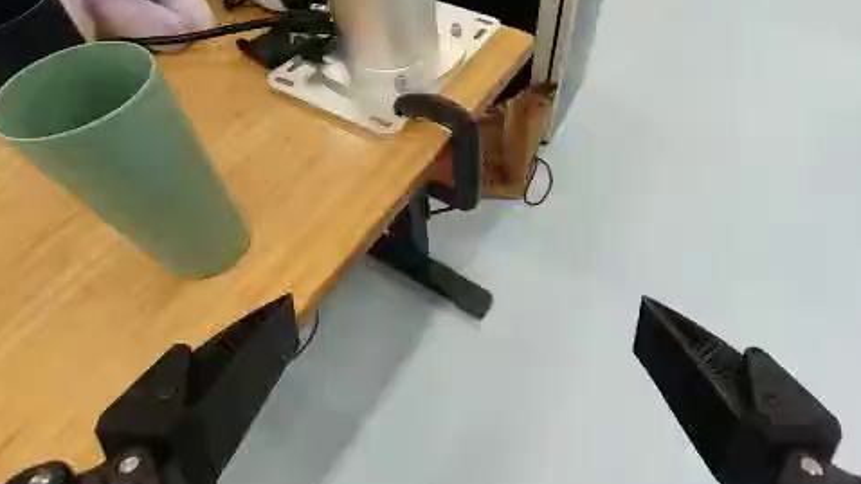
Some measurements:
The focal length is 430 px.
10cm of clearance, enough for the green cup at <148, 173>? Yes.
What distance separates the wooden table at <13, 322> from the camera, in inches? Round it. Estimated at 13in.
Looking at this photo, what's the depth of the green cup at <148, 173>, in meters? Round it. 0.26m or so.
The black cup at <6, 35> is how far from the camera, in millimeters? The camera is 290mm from the black cup at <6, 35>.
